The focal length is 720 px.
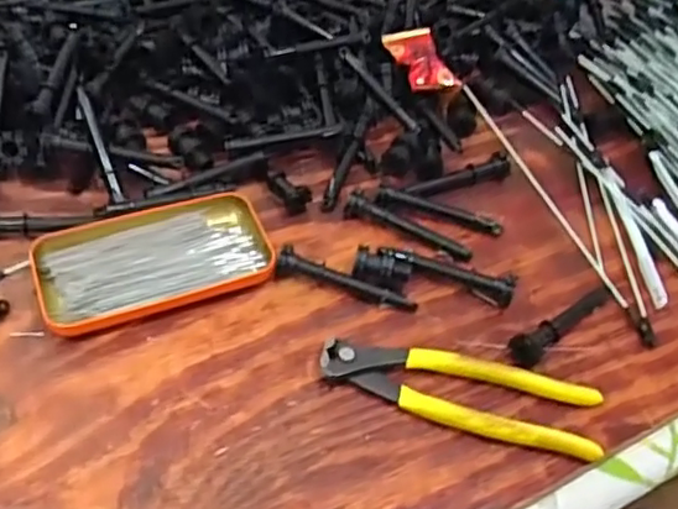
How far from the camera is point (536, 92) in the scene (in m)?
0.632

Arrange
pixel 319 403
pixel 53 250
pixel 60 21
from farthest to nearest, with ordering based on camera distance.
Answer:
pixel 60 21 > pixel 53 250 > pixel 319 403

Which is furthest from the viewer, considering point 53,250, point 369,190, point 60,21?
point 60,21

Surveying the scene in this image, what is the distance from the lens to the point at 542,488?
40.7 cm

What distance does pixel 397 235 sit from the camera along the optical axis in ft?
1.717

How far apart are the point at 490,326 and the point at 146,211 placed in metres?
0.245

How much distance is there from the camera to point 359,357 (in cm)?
43.3

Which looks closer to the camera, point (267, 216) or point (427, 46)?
point (267, 216)

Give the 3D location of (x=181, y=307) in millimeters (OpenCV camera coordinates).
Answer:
(-101, 34, 461)

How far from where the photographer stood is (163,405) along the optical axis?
1.351 feet

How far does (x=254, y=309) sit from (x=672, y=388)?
272 mm

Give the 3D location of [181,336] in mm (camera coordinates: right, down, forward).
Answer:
(-98, 51, 447)

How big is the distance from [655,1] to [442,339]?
0.430 meters

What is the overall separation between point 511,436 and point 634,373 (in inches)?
4.30

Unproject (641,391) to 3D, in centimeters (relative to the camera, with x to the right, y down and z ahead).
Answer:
(19.2, 8.7, 45.6)

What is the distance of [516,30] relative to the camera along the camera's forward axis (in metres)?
0.685

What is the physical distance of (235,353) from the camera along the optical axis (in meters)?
0.442

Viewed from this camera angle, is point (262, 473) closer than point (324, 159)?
Yes

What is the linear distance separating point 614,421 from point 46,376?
341 millimetres

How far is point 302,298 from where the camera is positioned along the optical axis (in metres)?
0.475

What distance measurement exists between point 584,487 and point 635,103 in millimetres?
348

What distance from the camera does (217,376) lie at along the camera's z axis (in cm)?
43.0

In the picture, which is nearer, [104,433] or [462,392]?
[104,433]
